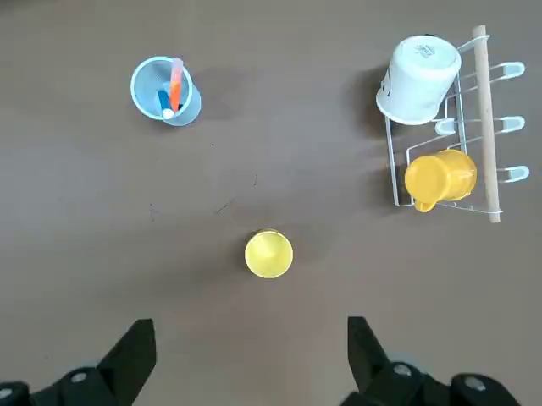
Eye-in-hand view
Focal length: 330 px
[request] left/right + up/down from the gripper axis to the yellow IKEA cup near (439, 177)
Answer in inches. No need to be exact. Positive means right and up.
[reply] [+9, +2]
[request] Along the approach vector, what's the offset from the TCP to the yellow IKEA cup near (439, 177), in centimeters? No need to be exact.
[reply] 29
